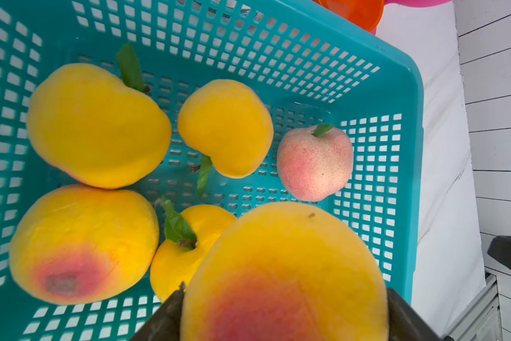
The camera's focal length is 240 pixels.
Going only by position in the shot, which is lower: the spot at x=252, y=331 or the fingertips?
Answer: The spot at x=252, y=331.
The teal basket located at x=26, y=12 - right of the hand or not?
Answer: No.
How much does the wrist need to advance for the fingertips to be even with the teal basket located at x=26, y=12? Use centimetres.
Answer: 11.5 cm.
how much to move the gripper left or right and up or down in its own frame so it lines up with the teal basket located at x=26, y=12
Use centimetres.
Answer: 16.1 cm left; 9.9 cm up.
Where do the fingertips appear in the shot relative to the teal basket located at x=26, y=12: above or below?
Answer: Below.
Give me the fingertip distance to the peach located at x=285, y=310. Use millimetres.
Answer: 35 mm.
